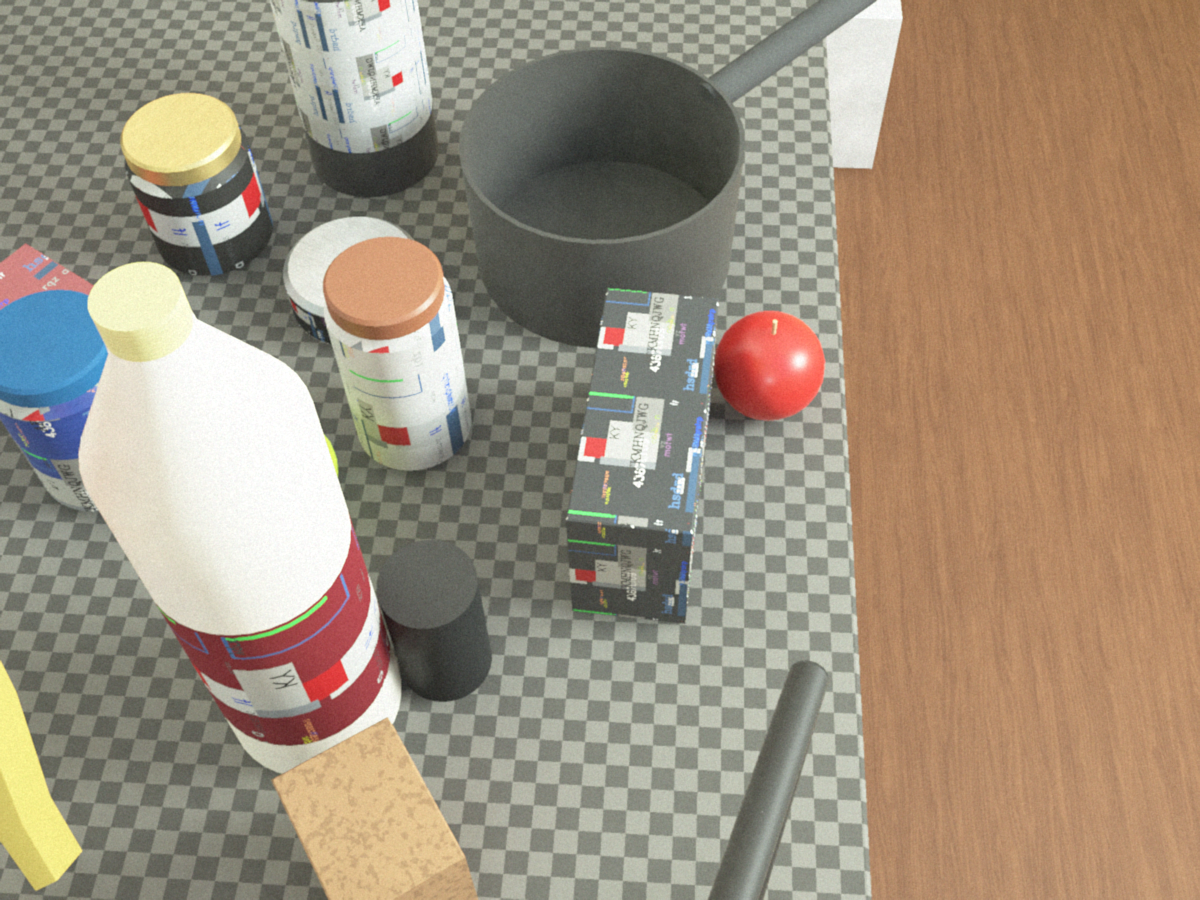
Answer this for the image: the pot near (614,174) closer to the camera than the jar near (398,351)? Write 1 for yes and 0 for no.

0

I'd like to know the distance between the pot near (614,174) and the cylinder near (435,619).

~39.5 cm

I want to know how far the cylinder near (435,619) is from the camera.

~62.2 cm

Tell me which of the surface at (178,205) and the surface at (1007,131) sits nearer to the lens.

The surface at (178,205)

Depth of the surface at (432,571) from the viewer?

~63.7 cm

